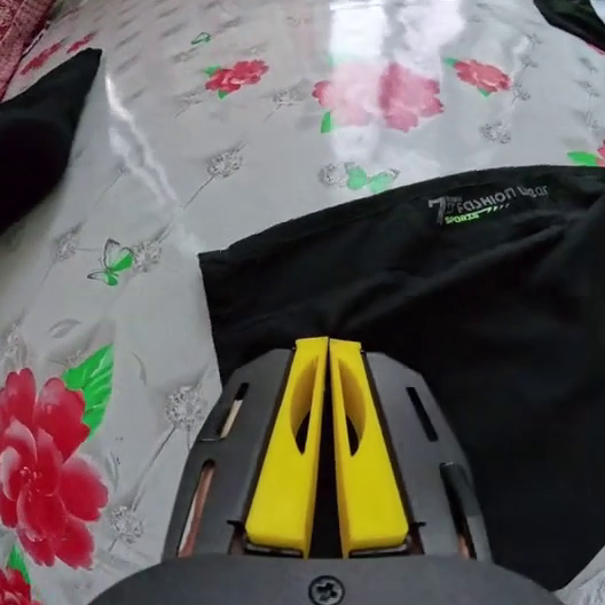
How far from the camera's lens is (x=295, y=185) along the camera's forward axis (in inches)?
10.48

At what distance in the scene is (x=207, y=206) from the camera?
269mm

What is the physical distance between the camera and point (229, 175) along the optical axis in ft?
0.916

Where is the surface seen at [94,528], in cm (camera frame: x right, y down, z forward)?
(-17.6, 17.5, 18.8)

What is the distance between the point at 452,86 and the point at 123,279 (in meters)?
0.395

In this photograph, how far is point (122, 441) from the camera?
0.689 feet

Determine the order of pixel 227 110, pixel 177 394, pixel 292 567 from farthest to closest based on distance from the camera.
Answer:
pixel 227 110 → pixel 177 394 → pixel 292 567

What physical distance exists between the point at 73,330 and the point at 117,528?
16.9cm

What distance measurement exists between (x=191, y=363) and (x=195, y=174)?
0.577ft

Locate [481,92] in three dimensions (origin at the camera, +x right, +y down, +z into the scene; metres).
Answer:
(0.199, -0.253, 0.297)

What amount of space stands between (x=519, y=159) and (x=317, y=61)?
25.6 cm

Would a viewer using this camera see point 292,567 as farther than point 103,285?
No

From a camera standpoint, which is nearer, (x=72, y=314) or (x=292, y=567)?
(x=292, y=567)

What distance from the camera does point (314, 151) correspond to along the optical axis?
27.8 centimetres

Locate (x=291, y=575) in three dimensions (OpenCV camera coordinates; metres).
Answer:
(-0.003, 0.047, 0.043)

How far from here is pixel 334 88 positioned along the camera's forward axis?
1.018ft

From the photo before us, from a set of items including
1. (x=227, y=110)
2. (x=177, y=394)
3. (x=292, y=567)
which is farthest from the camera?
(x=227, y=110)

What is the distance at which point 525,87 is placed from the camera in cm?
30.1

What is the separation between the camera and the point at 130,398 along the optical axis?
221 millimetres

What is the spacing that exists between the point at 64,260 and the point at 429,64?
459mm

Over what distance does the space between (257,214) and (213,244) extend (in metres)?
0.042

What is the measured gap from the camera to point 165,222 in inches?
10.64
